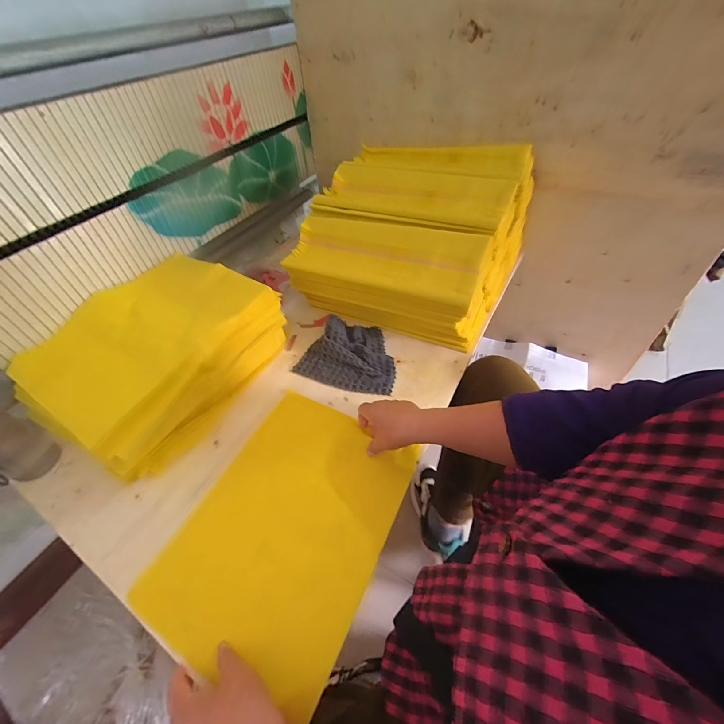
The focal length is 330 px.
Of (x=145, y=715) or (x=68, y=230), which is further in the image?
(x=145, y=715)

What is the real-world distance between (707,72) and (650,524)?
0.813 m

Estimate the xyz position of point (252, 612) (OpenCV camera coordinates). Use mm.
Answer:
(-131, 300, 398)

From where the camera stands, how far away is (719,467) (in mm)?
190

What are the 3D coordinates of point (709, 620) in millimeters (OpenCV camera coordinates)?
(157, 117, 151)

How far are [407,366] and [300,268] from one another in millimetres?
277

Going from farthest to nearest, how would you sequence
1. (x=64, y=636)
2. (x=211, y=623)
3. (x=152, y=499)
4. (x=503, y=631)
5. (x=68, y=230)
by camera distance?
(x=64, y=636)
(x=68, y=230)
(x=152, y=499)
(x=211, y=623)
(x=503, y=631)

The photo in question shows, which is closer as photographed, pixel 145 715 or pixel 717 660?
pixel 717 660

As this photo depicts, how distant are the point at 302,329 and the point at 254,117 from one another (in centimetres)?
53.8

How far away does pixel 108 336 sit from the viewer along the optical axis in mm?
556

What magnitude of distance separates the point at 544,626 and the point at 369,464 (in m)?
0.335

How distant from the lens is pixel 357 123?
89.8cm

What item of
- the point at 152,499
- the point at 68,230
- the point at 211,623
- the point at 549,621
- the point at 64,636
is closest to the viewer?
the point at 549,621

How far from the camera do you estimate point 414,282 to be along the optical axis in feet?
1.815

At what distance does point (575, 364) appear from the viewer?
966 mm

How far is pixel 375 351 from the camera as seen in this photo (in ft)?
2.137

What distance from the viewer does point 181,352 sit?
52.8 cm

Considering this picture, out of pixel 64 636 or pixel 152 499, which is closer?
pixel 152 499

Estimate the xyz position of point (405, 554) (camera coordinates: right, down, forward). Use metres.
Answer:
(0.104, 0.465, 0.803)

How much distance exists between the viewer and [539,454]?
1.174 ft

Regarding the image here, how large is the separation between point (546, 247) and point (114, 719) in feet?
4.507

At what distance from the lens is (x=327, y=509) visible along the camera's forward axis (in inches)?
18.68

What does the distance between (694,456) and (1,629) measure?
127.3 cm
